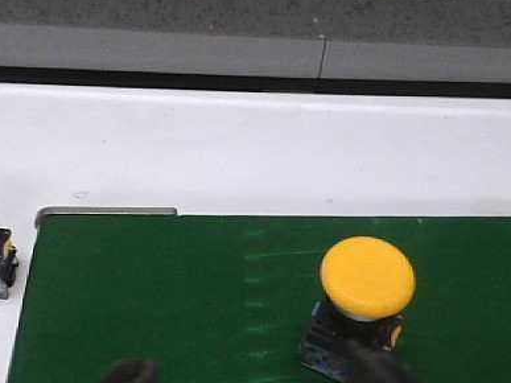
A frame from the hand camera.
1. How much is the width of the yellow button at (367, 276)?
I'd say 1.5 inches.
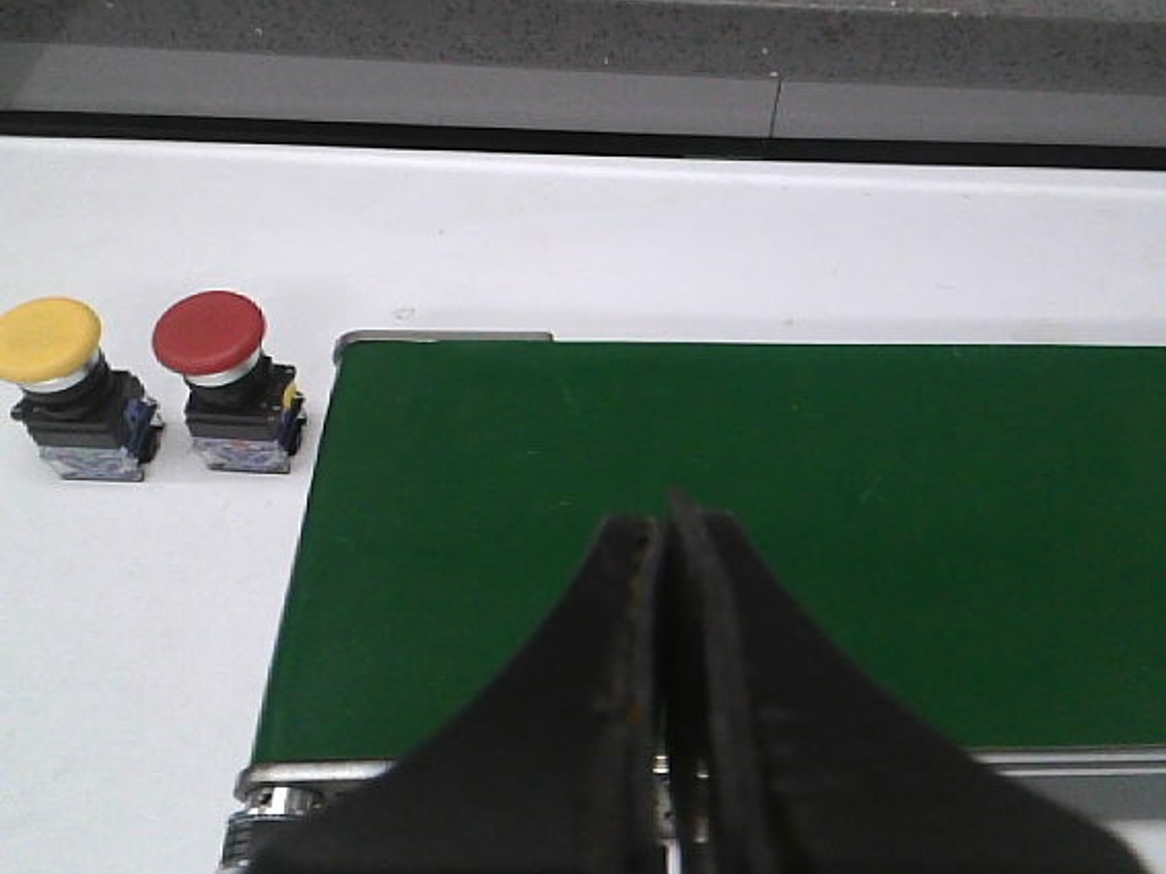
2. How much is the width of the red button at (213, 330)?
I'd say 1.4 inches.
